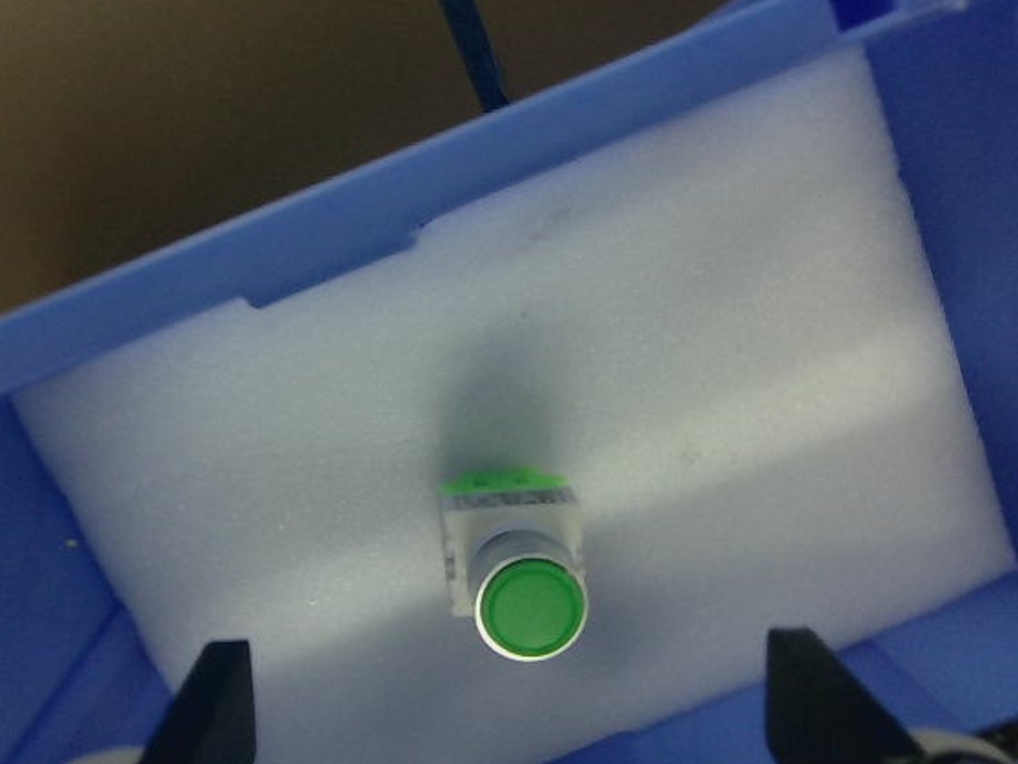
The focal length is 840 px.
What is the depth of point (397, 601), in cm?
30.3
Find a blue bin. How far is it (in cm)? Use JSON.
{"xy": [308, 230], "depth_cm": 15.2}
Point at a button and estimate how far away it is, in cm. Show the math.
Location: (528, 581)
Endpoints: (476, 618), (586, 600)
Span in pixels = sqrt((586 - 476)^2 + (618 - 600)^2) = 111 px
Actual span ≈ 3.2 cm
Depth = focal length * actual span / span in pixels = 840 * 3.2 / 111 = 24.2 cm
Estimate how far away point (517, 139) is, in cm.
14.7
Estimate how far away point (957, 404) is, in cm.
29.6
